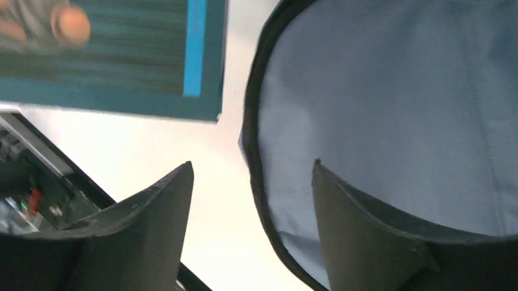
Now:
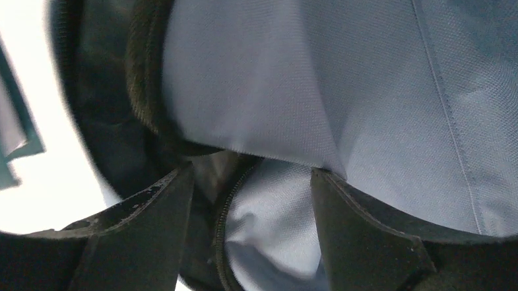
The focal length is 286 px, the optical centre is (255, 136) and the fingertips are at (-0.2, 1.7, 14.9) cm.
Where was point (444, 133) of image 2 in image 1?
[479, 148]
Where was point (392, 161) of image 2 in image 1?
[434, 161]
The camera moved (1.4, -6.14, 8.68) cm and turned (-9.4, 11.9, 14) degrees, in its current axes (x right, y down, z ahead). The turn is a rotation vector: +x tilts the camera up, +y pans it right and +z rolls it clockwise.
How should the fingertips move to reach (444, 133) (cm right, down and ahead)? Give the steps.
Same point in image 1: (479, 148)
Lens distortion: small
Without the rotation = (479, 148) rotated by (9.4, -11.9, -14) degrees = (391, 60)
Parallax in y = 60 − 133 = -73 px
Pixels from centre = 60 − 136 = -76 px
Depth = (focal length × move down − pixels from centre × move ahead) ÷ parallax = (286 × (-6.14) − (-76) × 8.68) ÷ (-73) = (-1756.04 − (-659.68)) ÷ (-73) = -1096.36 ÷ (-73) = 15.0 cm
Right of the camera = (x − centre x) × depth ÷ focal length = (444 − 255) × 15.0 ÷ 286 = 9.9 cm
Down from the camera = (y − centre y) × depth ÷ focal length = (133 − 136) × 15.0 ÷ 286 = -0.2 cm
Offset = (right, down, depth) − fingertips = (9.9, -0.2, 15.0) − (-0.2, 1.7, 14.9) = (10.1, -1.9, 0.1) cm
Between the fingers? no
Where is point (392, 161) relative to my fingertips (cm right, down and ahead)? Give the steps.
Same point in image 1: (434, 161)
Lens distortion: small
Without the rotation = (434, 161) rotated by (9.4, -11.9, -14) degrees = (357, 81)
Parallax in y = 81 − 161 = -80 px
Pixels from centre = 81 − 136 = -55 px
Depth = (focal length × move down − pixels from centre × move ahead) ÷ parallax = (286 × (-6.14) − (-55) × 8.68) ÷ (-80) = (-1756.04 − (-477.4)) ÷ (-80) = -1278.64 ÷ (-80) = 16.0 cm
Right of the camera = (x − centre x) × depth ÷ focal length = (392 − 255) × 16.0 ÷ 286 = 7.7 cm
Down from the camera = (y − centre y) × depth ÷ focal length = (161 − 136) × 16.0 ÷ 286 = 1.4 cm
Offset = (right, down, depth) − fingertips = (7.7, 1.4, 16.0) − (-0.2, 1.7, 14.9) = (7.9, -0.3, 1.1) cm
Between the fingers? no
